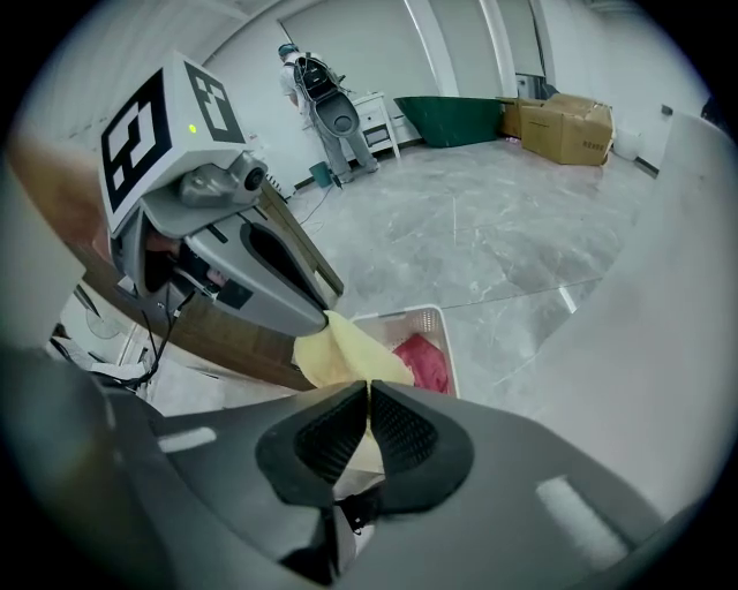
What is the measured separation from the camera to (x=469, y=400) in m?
0.39

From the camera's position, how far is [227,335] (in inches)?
10.49

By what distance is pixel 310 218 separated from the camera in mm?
1522

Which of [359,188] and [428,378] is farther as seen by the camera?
[359,188]

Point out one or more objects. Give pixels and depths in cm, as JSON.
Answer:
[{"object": "red towel", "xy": [424, 364], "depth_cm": 46.8}]

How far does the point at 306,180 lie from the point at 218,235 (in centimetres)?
327.7

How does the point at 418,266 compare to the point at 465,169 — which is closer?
the point at 418,266

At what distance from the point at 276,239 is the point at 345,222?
115.0 cm

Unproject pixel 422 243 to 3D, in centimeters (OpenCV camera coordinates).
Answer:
(25.5, -24.8, 77.6)

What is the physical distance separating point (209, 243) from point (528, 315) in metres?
0.70

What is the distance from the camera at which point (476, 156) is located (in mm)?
1246

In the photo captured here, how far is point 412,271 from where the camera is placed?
704 millimetres

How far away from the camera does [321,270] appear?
2.148 ft

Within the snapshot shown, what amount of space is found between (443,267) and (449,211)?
17.08 inches

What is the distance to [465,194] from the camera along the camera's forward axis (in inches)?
35.83

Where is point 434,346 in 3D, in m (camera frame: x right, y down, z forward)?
(0.196, 0.147, 0.490)

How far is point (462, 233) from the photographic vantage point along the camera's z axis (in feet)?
2.39

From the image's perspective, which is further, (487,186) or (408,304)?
(487,186)
